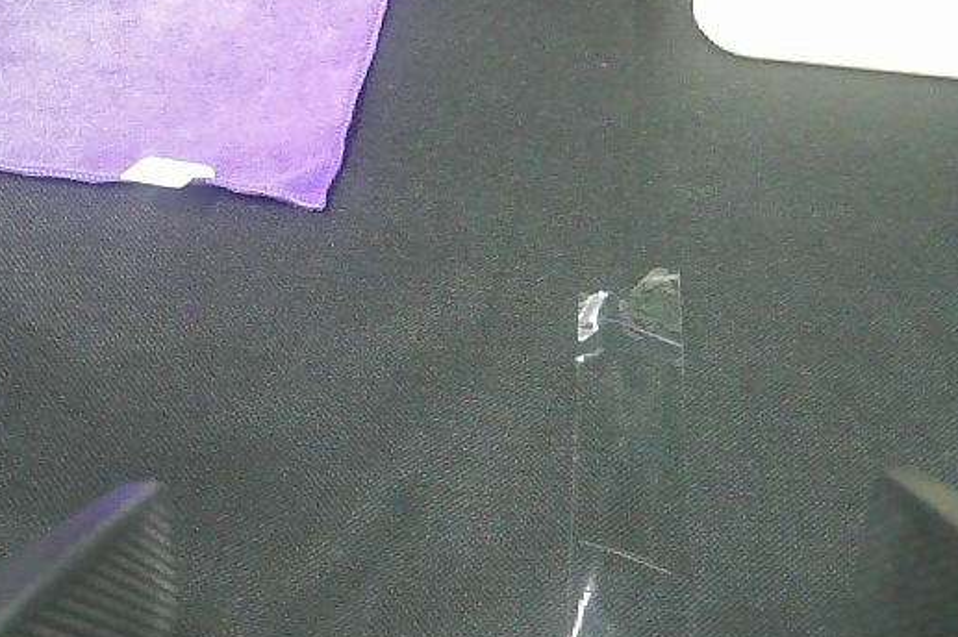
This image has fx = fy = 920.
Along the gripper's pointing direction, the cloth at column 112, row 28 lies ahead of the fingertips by 39 cm.
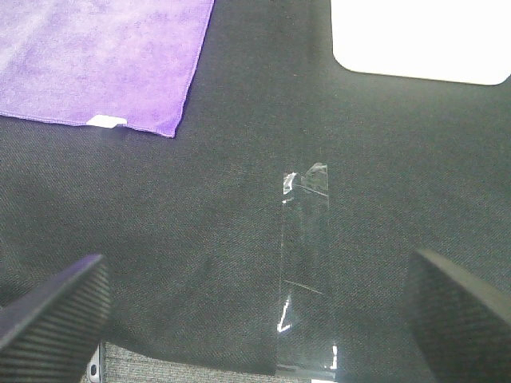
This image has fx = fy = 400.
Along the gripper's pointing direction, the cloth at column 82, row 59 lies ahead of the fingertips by 39 cm.
